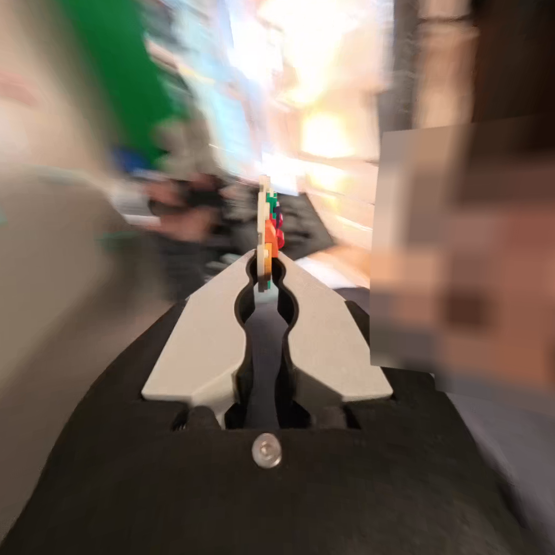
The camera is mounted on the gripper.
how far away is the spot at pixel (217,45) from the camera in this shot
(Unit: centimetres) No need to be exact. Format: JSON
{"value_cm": 481}
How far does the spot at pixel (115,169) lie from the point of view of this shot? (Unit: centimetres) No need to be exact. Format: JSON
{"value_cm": 27}
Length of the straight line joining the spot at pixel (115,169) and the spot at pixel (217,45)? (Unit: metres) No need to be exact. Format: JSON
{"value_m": 6.32}
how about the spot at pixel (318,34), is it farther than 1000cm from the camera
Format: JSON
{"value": false}
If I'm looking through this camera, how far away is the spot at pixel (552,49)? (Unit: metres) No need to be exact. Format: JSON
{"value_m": 1.60}
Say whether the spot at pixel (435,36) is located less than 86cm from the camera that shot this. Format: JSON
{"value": false}
